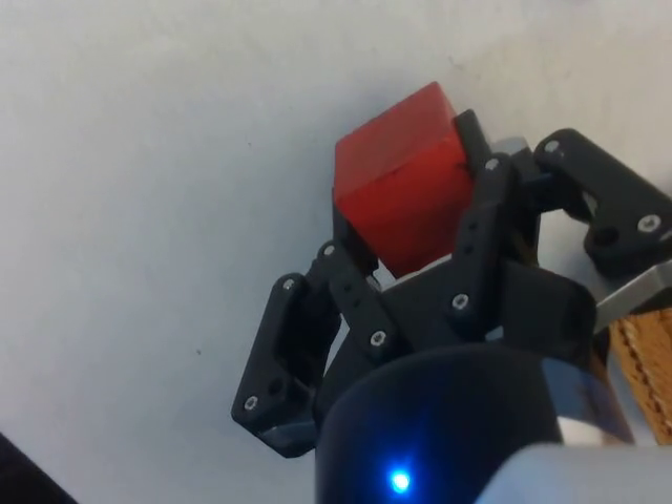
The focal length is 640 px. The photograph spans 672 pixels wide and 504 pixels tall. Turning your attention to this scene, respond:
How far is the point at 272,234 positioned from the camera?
364mm

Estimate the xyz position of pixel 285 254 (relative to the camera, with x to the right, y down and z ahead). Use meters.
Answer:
(-0.031, -0.005, 0.372)

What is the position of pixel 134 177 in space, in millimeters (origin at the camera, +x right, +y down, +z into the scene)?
(-110, -46, 346)

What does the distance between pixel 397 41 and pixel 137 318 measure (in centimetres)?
23.2

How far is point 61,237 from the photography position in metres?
0.371

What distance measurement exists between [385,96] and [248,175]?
0.085 m

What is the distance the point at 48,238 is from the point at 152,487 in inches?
9.17

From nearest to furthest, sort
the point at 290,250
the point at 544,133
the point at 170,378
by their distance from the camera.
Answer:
the point at 544,133
the point at 290,250
the point at 170,378

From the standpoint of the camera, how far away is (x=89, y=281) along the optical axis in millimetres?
389

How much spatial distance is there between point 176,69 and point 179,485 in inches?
13.03

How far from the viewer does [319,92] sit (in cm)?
31.5

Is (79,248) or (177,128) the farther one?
(79,248)

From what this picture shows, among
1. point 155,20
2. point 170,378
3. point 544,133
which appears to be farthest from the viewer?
point 170,378

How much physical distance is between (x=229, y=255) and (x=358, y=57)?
0.451 ft

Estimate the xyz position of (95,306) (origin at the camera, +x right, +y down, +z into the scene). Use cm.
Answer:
(-15.1, 2.7, 39.9)

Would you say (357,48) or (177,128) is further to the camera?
(177,128)

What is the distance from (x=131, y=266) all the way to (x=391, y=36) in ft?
0.655

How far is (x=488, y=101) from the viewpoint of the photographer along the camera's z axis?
31.5 cm

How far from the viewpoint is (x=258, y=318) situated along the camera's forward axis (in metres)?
0.401

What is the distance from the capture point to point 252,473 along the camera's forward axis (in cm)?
48.9

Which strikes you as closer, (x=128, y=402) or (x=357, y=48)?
(x=357, y=48)

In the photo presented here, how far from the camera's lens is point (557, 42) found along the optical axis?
0.298 m

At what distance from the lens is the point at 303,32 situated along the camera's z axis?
0.299 m
